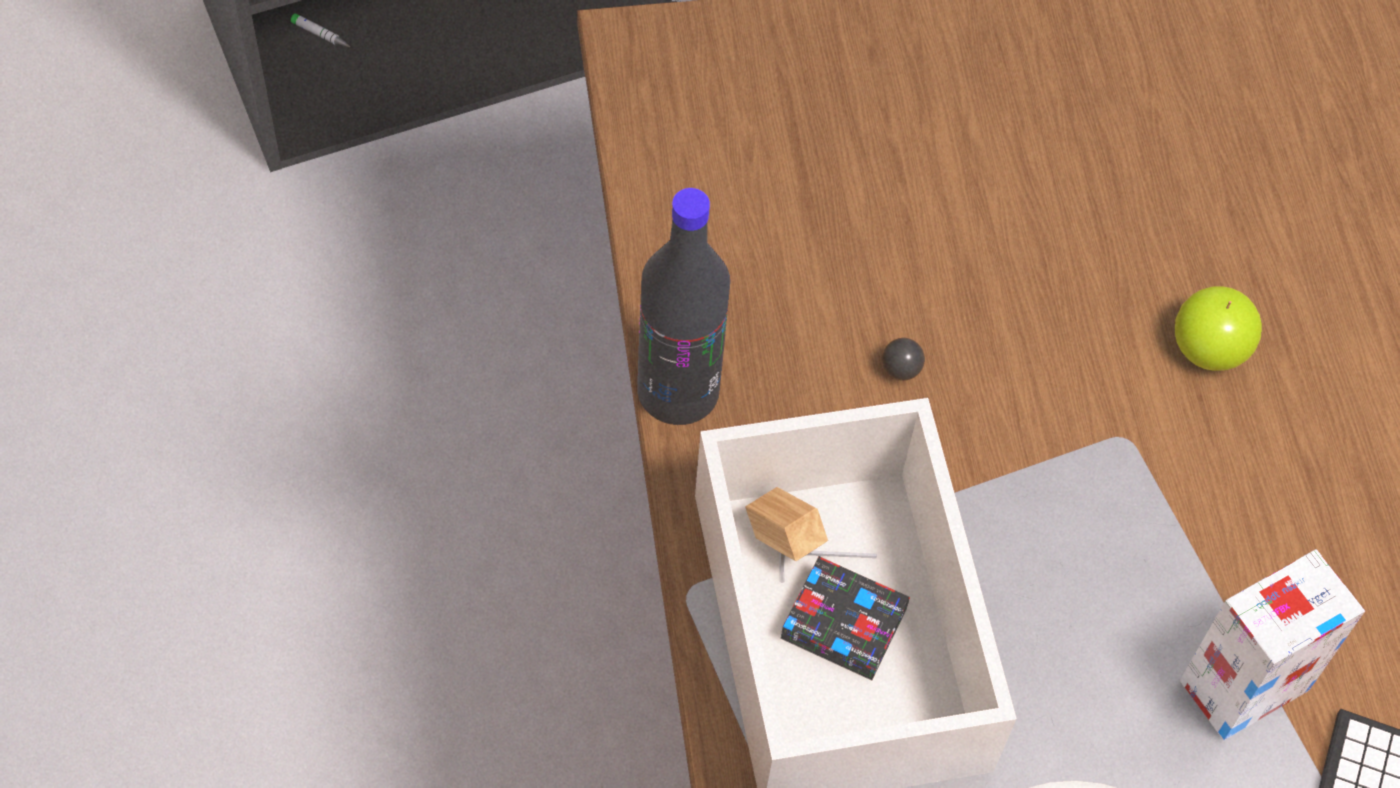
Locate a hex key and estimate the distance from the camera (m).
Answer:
(823, 554), 2.029 m

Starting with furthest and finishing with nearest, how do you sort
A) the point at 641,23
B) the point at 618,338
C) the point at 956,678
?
the point at 618,338
the point at 641,23
the point at 956,678

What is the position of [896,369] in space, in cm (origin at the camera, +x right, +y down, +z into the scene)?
(18.0, -2.2, 210.3)

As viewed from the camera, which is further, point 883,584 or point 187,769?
point 187,769

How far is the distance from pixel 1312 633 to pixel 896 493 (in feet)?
1.32

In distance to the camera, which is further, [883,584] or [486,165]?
[486,165]

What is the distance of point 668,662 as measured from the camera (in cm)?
268.2

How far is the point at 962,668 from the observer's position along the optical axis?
1949 mm

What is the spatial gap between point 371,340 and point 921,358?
3.254 ft

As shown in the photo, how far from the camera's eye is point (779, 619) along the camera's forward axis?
2.00 meters

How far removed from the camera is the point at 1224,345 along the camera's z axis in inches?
82.45

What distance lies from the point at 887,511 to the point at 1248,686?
35.9 cm

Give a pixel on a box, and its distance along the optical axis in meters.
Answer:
[845, 618], 1.972 meters

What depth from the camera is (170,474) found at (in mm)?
2777

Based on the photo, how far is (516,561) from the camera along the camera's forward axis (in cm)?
273.8

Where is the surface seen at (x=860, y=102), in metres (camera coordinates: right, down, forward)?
(0.160, -0.291, 2.288)

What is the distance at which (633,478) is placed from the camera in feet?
9.19

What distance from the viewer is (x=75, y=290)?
2.90 meters

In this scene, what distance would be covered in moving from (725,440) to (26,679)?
1.09 metres
